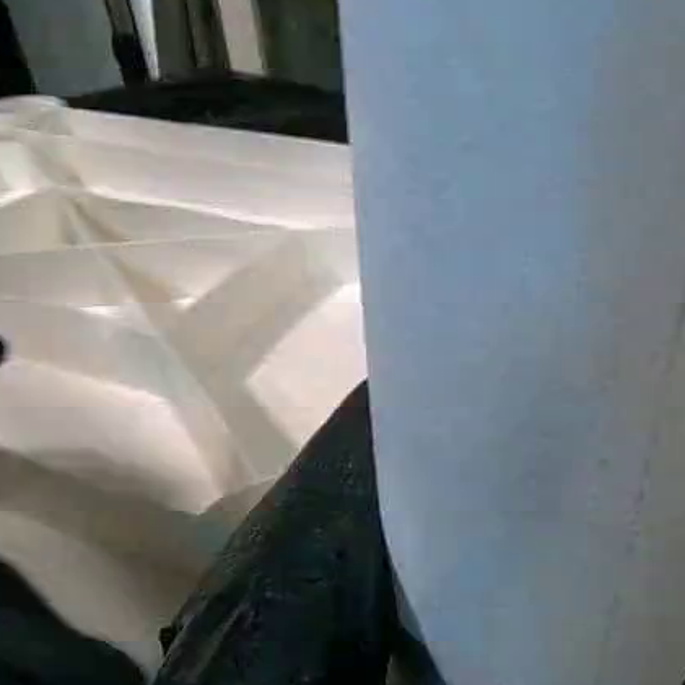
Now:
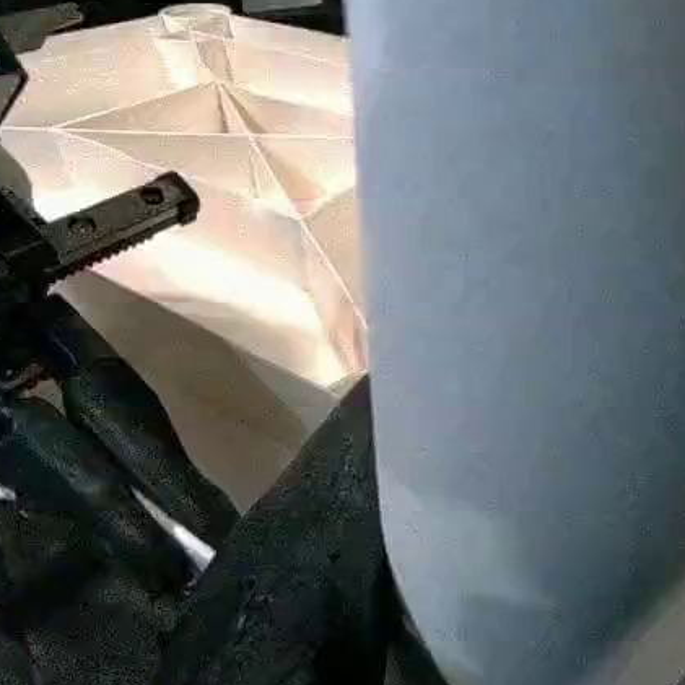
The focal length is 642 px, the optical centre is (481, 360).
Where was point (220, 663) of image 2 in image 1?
on the gripper
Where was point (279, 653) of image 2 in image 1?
on the gripper
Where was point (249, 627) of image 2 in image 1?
on the gripper
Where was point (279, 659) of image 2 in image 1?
on the gripper
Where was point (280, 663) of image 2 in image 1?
on the gripper
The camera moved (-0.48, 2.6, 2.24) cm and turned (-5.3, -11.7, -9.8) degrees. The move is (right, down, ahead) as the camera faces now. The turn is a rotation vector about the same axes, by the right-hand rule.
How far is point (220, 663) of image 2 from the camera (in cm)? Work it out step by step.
Match in image 1: it moves with the camera, so can't triangulate
Depth ≈ 6.3 cm
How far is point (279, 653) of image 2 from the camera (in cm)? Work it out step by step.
Match in image 1: it moves with the camera, so can't triangulate
Depth ≈ 6.5 cm
